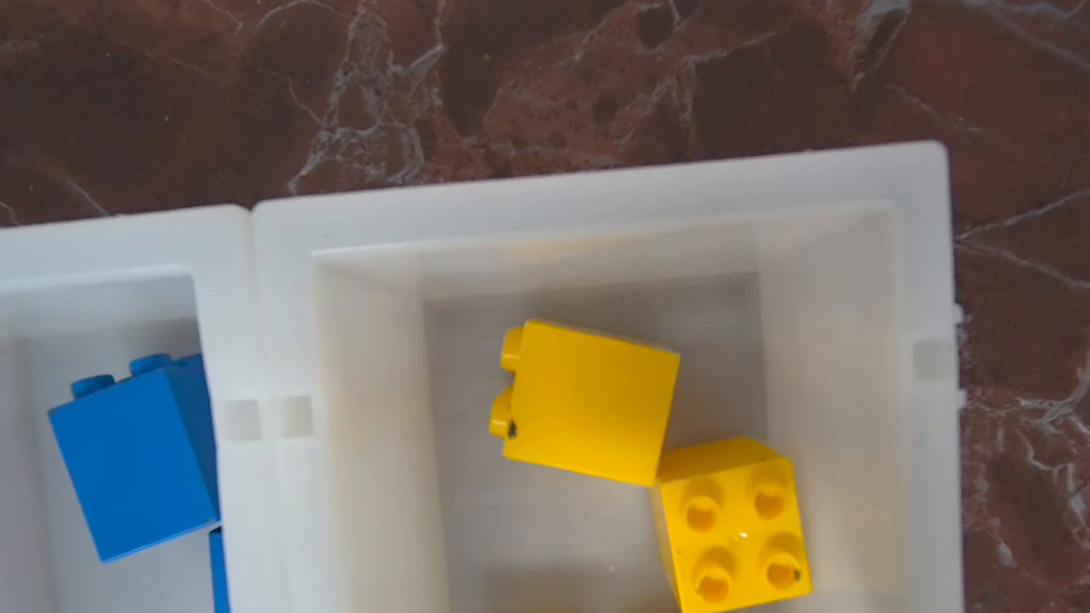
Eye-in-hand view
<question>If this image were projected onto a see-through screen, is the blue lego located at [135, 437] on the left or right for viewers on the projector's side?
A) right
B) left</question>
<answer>B</answer>
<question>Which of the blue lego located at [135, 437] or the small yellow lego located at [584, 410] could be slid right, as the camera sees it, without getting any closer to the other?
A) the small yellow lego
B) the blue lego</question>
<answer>A</answer>
